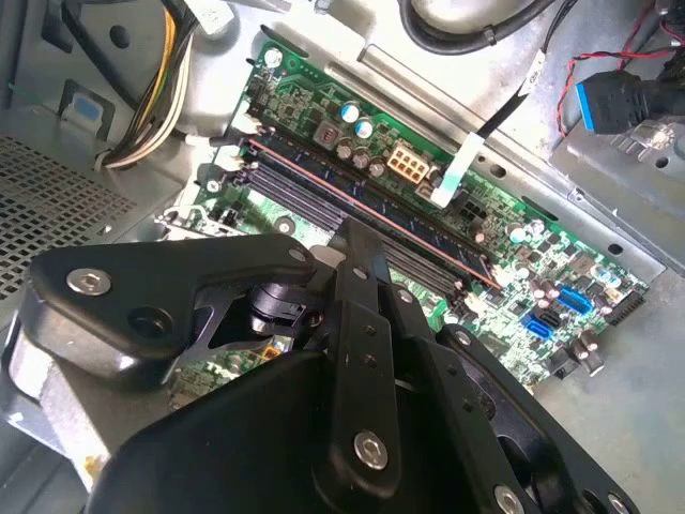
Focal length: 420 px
nearest pick (the spot at pixel 595,373, the spot at pixel 447,26): The spot at pixel 447,26.
range the spot at pixel 595,373 to the spot at pixel 491,413: 18.5 cm.
deeper of the spot at pixel 576,498 and the spot at pixel 491,413: The spot at pixel 491,413.
the spot at pixel 94,105 distance from viewpoint: 21.9 cm.
the spot at pixel 447,26 ↔ the spot at pixel 673,299 distance: 18.5 cm.
the spot at pixel 576,498 / the spot at pixel 94,105 distance: 25.5 cm.
